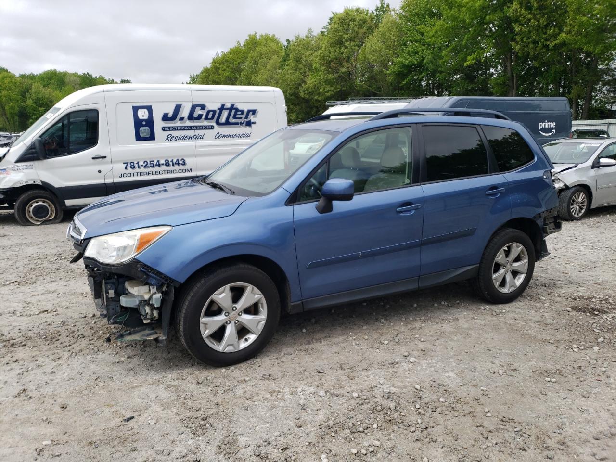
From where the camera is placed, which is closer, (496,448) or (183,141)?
(496,448)

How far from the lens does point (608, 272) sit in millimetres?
6180

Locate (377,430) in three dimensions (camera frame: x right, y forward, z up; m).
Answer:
(0.40, 3.02, -1.16)

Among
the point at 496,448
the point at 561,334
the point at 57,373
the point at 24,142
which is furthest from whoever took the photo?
the point at 24,142

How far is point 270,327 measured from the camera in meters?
3.83

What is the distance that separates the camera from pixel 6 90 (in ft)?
259

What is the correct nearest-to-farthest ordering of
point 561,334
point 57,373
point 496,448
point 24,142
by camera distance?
1. point 496,448
2. point 57,373
3. point 561,334
4. point 24,142

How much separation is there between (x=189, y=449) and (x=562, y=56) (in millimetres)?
33531

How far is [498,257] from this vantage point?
192 inches

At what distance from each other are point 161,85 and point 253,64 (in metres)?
58.2

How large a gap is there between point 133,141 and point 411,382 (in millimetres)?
7794

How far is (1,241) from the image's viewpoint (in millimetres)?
8102

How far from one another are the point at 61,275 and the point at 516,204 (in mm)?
5082

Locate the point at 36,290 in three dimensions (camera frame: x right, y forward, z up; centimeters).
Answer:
(-289, 553, -64)

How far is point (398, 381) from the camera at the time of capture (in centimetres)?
357

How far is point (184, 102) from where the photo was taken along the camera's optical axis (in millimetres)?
10000

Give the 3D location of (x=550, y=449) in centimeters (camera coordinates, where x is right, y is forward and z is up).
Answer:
(134, 286, -120)

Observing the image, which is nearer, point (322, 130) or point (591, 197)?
point (322, 130)

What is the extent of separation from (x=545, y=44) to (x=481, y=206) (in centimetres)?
2857

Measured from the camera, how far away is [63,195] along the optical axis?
943cm

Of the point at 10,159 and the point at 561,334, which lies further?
the point at 10,159

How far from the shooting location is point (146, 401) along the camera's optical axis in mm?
3346

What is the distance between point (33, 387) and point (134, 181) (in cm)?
674
